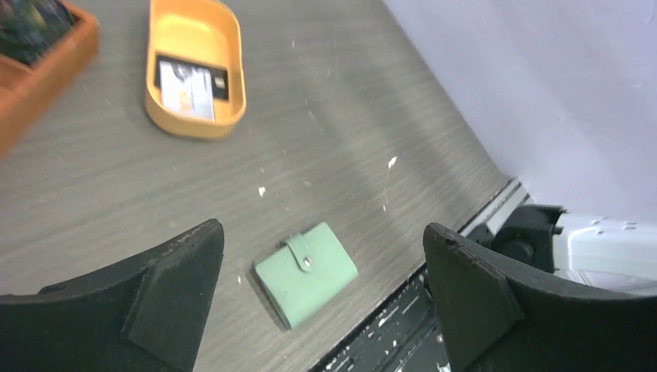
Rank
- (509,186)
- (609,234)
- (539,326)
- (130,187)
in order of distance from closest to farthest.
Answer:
(539,326)
(130,187)
(609,234)
(509,186)

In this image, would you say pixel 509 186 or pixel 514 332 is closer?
pixel 514 332

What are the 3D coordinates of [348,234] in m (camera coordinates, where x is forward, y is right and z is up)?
(0.430, 0.026, -0.059)

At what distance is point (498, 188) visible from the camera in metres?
0.658

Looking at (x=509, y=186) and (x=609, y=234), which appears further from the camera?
(x=509, y=186)

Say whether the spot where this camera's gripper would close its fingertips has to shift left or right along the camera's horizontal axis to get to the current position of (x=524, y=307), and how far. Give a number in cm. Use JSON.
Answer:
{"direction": "right", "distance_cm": 4.5}

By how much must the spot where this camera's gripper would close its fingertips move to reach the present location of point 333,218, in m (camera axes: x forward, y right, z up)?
(0.279, 0.009, -0.021)

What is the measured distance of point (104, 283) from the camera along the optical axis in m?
0.078

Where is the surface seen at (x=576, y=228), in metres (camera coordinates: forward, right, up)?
(0.382, 0.286, -0.046)

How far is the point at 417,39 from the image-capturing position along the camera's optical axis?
741mm

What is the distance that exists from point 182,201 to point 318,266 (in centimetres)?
16.0

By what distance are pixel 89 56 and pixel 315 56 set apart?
0.310 metres

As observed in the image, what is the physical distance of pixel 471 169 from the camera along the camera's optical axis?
25.02 inches

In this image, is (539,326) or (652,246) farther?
(652,246)

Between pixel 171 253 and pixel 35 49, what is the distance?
303 millimetres

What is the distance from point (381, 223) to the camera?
466mm

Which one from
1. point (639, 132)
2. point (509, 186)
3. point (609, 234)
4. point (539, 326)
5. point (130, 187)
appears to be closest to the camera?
point (539, 326)

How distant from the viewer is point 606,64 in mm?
542

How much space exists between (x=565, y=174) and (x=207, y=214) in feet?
2.180

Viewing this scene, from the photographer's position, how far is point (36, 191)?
0.930 ft

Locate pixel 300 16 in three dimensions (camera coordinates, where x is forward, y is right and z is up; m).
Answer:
(0.563, -0.046, 0.290)

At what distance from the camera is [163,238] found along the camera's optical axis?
0.319 metres

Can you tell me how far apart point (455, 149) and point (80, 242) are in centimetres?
58.6

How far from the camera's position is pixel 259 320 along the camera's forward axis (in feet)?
1.092

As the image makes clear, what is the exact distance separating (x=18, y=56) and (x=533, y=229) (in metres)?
0.544

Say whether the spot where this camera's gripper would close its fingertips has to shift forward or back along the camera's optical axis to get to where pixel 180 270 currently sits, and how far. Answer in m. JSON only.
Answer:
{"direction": "back", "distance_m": 0.044}

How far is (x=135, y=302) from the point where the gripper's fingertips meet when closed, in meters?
0.083
